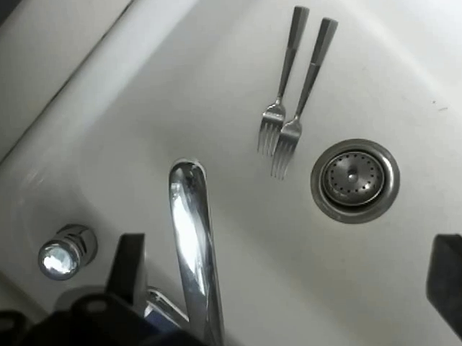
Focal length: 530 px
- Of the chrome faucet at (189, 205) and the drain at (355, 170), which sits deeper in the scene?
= drain
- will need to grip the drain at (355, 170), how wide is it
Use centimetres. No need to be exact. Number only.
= 11
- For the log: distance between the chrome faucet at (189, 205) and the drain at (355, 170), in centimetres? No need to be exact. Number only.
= 40
